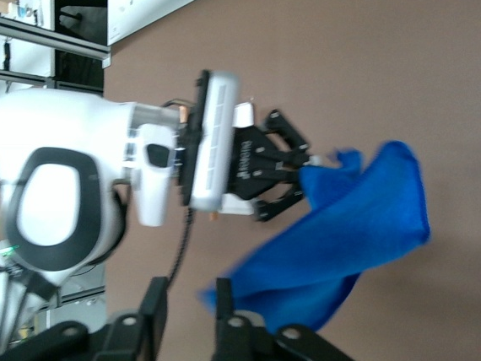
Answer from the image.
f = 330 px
Give the two-axis move, ignoring depth, that centers the gripper on the towel at (x=367, y=218). 12.8 cm to the right / 2.0 cm up.
How far in the gripper's pointing direction does the towel at (x=367, y=218) lie beyond the fingertips? 8.3 cm.
